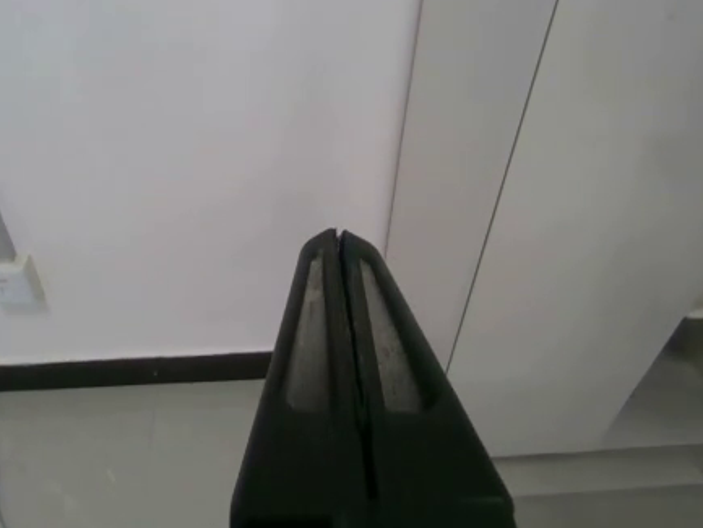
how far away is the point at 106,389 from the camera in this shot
Around 31.9 inches.
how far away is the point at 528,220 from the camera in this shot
Around 16.9 inches.
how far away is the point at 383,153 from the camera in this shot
Around 25.7 inches.
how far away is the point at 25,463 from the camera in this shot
Around 28.4 inches.
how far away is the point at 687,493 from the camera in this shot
Around 33.2 inches.
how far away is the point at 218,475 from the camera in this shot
Around 29.5 inches.
